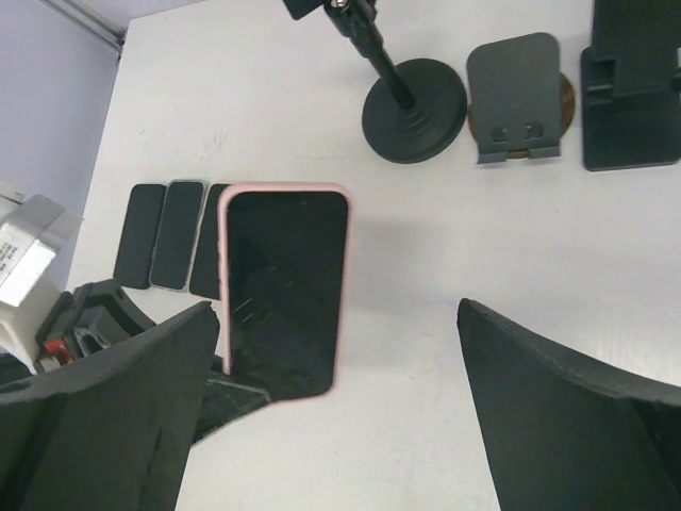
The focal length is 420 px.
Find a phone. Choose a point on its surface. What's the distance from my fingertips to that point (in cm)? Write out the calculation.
Where the fingertips would meet: at (337, 310), depth ≈ 14.9 cm
Phone: at (282, 233), depth ≈ 23.4 cm
Forward = object depth - fingertip depth = 23.4 - 14.9 = 8.5 cm
Right of the fingertips ≈ -3.2 cm
Down from the fingertips ≈ -3.3 cm
Total distance = √(forward² + right² + down²) = √(8.5² + (-3.2)² + (-3.3)²) = 9.7 cm
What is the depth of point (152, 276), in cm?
56.2
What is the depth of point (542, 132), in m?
0.348
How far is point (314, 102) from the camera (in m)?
0.501
